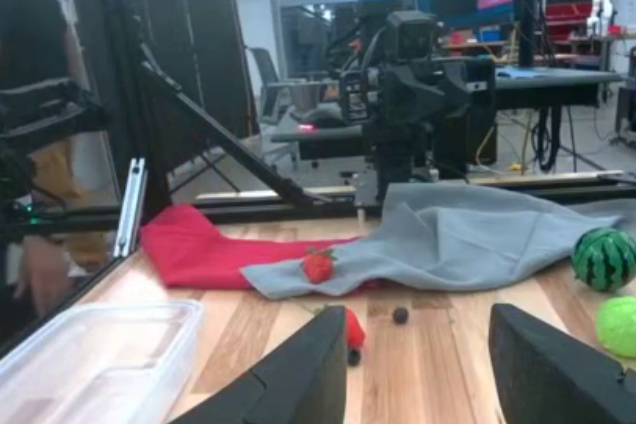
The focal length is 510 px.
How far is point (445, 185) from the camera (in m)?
0.707
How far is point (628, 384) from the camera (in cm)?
6.9
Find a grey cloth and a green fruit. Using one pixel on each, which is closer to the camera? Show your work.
Grey cloth: pixel (466, 238), depth ≈ 57.9 cm
Green fruit: pixel (628, 319), depth ≈ 38.5 cm
Comparison: 38.5 < 57.9
Closer: green fruit
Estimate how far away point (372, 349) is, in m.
0.429
